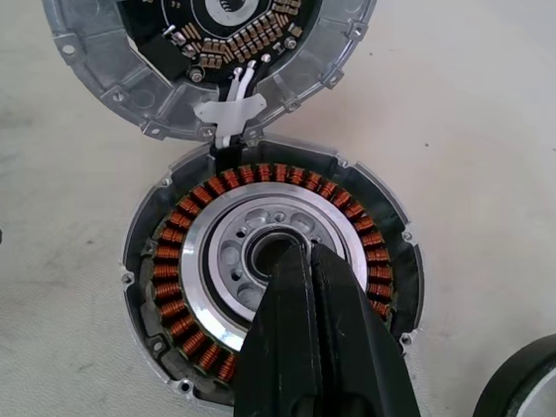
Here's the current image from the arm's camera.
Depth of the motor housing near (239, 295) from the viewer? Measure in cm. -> 11.7 centimetres
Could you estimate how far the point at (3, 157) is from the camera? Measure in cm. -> 16.1 centimetres
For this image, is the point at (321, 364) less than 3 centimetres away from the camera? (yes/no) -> no
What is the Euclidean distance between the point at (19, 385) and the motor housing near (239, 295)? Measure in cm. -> 7.6 centimetres
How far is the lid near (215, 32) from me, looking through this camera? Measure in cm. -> 11.2 centimetres
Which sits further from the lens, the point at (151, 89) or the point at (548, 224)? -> the point at (548, 224)
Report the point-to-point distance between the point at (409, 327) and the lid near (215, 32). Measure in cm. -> 10.3 centimetres
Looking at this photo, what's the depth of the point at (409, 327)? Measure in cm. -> 11.7 centimetres
